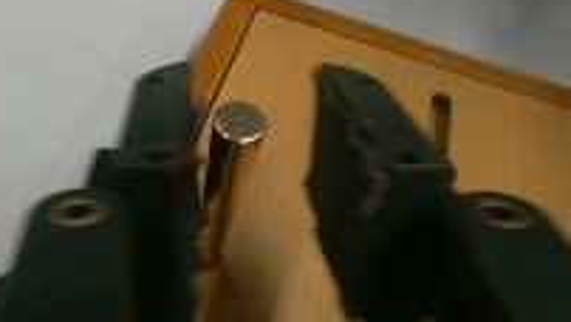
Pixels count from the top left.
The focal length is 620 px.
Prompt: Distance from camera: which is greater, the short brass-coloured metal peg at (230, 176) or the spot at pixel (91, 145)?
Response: The spot at pixel (91, 145) is further away.

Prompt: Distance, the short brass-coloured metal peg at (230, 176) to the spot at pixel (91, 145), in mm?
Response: approx 81 mm

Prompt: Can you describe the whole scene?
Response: Two dark, blurry gripper jaws reach in from the bottom, with a shiny metal cylinder between them. Behind them is a light brown wooden surface with a darker wooden edge and a narrow, rounded feature on the right. A plain pale grey area lies beyond the edge.

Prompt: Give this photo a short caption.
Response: Gripper jaws around a shiny peg

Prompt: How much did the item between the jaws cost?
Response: Can't tell from the photo

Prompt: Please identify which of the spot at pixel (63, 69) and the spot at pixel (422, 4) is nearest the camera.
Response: That's the spot at pixel (63, 69).

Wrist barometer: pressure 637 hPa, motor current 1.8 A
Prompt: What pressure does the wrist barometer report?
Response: 637 hPa

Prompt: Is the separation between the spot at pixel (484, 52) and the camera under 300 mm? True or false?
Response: true

